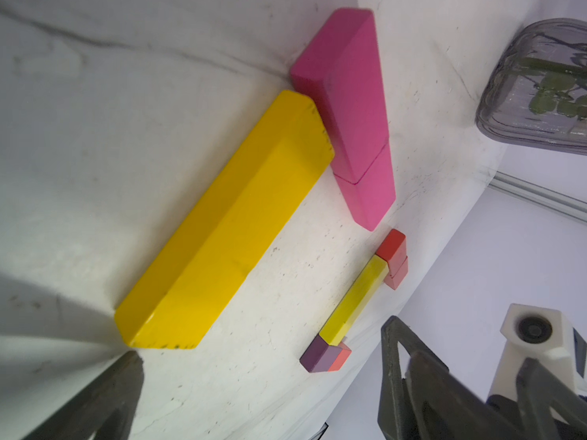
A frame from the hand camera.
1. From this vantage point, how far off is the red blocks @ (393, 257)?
I'd say 26.1 cm.
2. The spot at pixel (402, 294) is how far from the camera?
Looks like 52.6 cm.
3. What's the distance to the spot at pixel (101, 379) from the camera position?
Approximately 7.6 cm.
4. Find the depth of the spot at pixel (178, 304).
8.3 cm or so.
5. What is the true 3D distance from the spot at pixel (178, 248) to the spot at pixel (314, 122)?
My estimate is 5.8 cm.
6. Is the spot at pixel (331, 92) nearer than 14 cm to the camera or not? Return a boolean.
true
